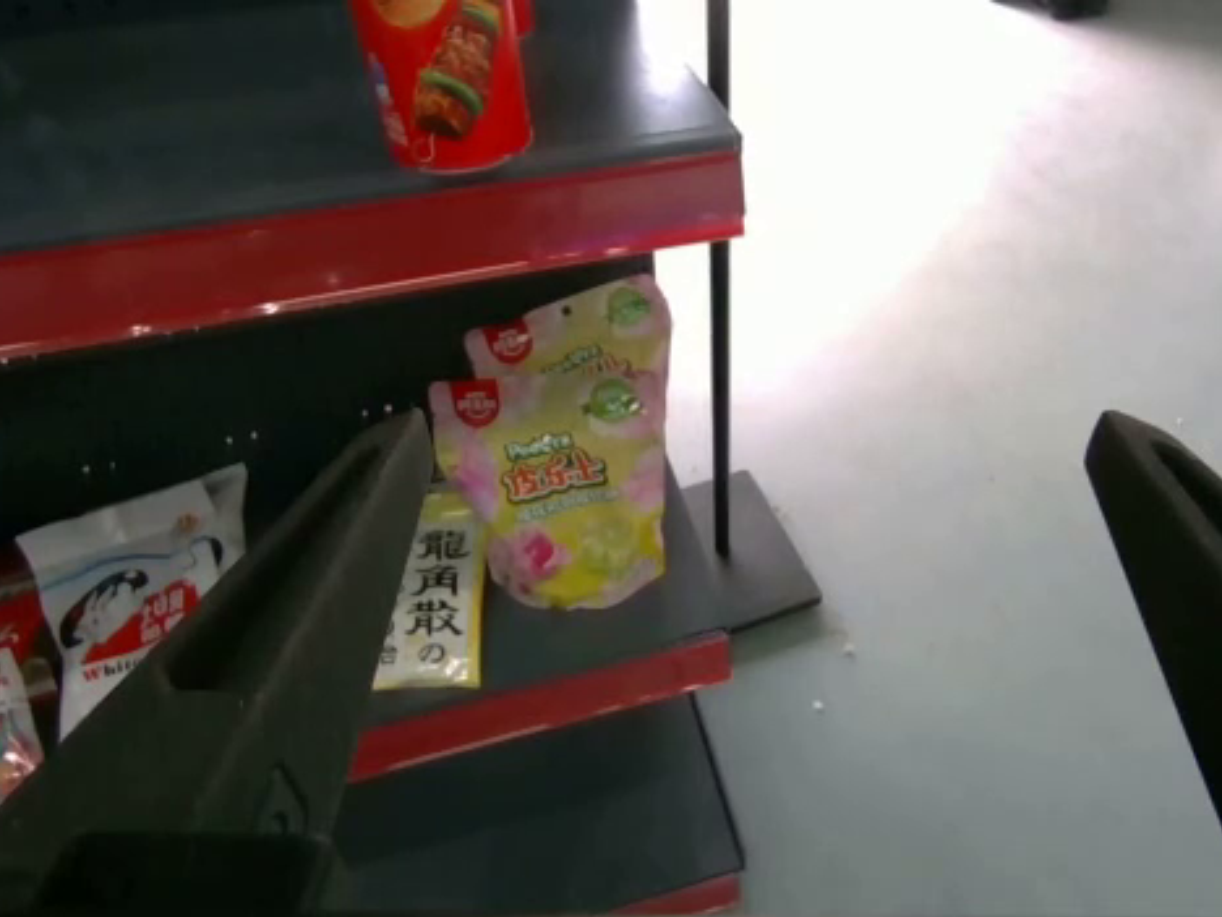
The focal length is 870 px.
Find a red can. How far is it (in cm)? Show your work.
Position in the image: (445, 77)
Endpoints: (381, 86), (522, 83)
Apparent span = sqrt((522 - 381)^2 + (86 - 83)^2) = 141 px
True span ≈ 5.9 cm
Distance = focal length * true span / apparent span = 870 * 5.9 / 141 = 36.4 cm
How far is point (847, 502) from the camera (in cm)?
150.3
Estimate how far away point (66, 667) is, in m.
0.644
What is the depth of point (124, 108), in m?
0.448
